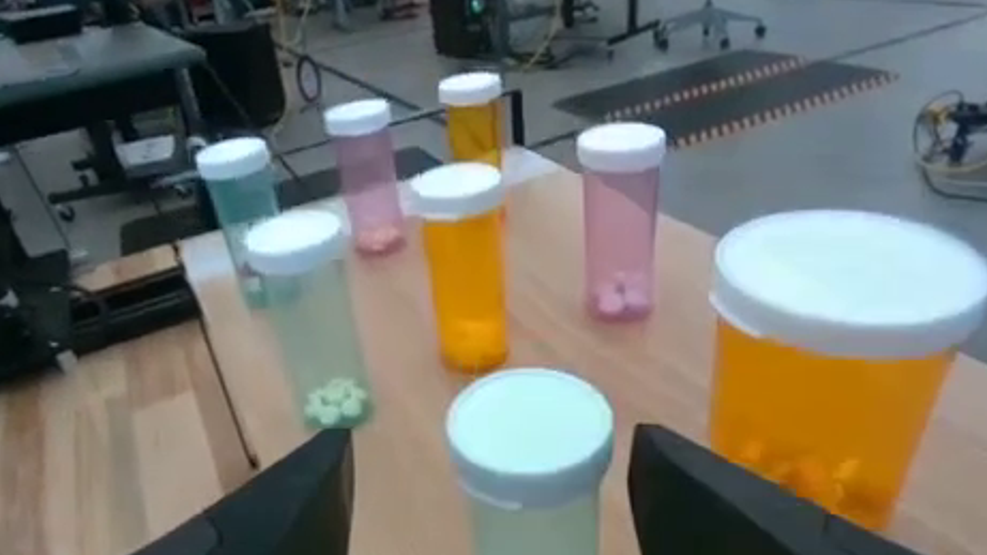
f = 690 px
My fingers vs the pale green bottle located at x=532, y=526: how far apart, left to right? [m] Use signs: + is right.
0.005

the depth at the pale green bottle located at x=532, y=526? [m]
0.104

